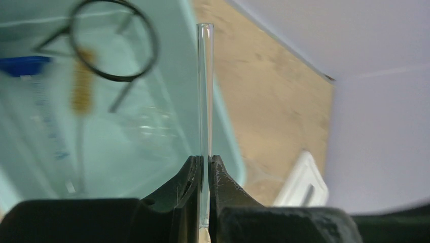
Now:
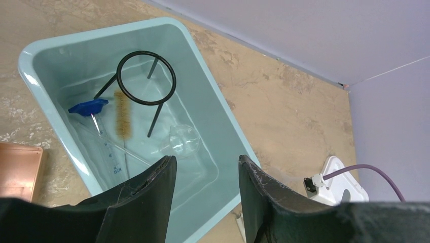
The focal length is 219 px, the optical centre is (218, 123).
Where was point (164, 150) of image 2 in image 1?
[130, 130]
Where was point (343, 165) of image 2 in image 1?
[313, 161]
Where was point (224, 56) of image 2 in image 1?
[217, 23]
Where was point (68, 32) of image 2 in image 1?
out of view
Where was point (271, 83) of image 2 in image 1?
[262, 65]
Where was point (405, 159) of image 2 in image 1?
[369, 163]
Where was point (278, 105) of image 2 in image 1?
[265, 91]
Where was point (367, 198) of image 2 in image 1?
[327, 193]
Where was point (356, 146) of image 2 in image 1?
[327, 142]
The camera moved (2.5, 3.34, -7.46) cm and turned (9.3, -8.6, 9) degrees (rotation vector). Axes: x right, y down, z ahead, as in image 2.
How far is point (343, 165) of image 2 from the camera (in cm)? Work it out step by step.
Same point in image 1: (313, 161)
Lens distortion: small
Corrected for the turn = (313, 161) rotated by (-9.3, 8.6, -9) degrees = (368, 184)
Parallax in x = 368 - 343 = 25 px
Pixels from centre = 368 - 218 = 150 px
Depth = (focal length * move right - pixels from centre * move ahead) / parallax = (219 * 2.5 - 150 * (-7.46)) / 25 = (547.5 - (-1119)) / 25 = 1666.5 / 25 = 66.7 cm
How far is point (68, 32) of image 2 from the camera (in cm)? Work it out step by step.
Same point in image 1: out of view, so can't triangulate
Depth: about 38.3 cm
